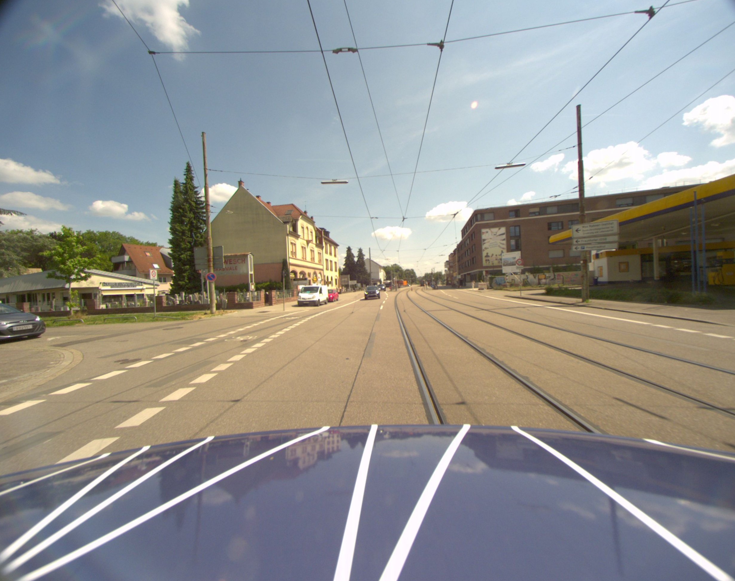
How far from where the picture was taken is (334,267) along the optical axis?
6061cm

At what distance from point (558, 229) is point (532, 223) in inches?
200

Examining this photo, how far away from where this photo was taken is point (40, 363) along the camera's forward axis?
7.31m

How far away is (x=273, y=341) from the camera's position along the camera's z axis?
351 inches

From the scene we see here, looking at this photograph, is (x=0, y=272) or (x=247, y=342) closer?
(x=247, y=342)

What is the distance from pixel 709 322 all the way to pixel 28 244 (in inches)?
3155

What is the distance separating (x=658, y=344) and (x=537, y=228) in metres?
59.9

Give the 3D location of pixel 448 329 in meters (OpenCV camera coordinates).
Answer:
(2.91, 1.39, 9.67)

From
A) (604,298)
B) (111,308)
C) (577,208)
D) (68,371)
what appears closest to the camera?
(68,371)

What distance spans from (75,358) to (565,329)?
14386 mm

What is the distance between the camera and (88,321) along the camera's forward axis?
18.2 metres

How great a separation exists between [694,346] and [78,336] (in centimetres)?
2023

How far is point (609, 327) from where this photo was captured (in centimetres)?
853

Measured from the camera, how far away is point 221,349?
8.08m

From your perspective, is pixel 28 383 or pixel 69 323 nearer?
pixel 28 383

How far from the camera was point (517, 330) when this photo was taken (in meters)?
8.84

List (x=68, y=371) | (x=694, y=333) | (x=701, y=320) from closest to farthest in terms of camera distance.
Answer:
(x=68, y=371), (x=694, y=333), (x=701, y=320)

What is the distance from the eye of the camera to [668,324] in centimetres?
871

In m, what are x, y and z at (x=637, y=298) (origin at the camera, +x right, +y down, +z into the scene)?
(14.21, 0.43, 13.95)

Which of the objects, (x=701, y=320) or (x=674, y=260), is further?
(x=674, y=260)

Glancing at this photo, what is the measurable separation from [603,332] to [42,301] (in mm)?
46592

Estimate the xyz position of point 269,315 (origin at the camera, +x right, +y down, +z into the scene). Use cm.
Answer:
(-636, 158, 1785)

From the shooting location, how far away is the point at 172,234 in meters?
37.5
